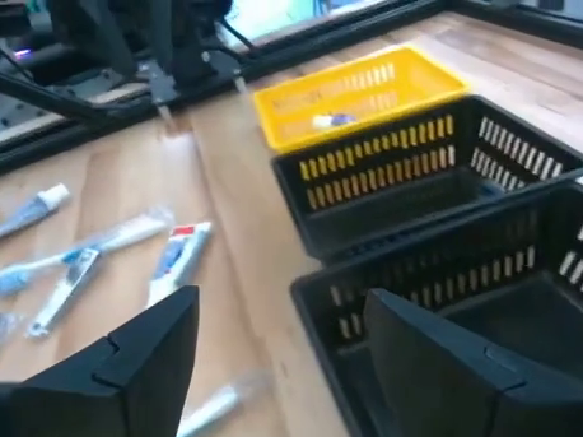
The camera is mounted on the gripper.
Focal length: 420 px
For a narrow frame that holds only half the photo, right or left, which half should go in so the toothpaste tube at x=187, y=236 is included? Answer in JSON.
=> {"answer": "left"}
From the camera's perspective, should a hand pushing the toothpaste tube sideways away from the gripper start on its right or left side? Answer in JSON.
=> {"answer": "right"}
